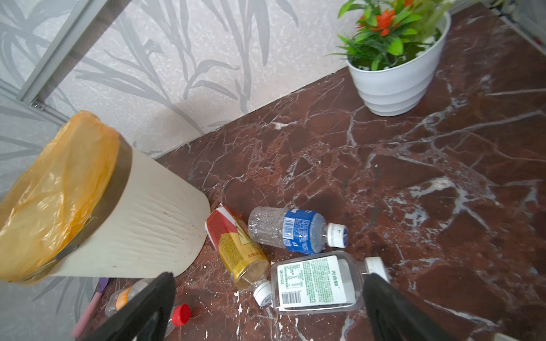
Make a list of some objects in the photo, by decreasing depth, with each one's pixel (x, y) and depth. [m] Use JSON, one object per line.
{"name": "white trash bin", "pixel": [155, 227], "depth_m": 0.360}
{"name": "plastic bottle with blue label", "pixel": [304, 231], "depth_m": 0.280}
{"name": "potted plant", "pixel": [393, 55], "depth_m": 0.276}
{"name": "clear rectangular bottle", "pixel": [332, 282], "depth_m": 0.254}

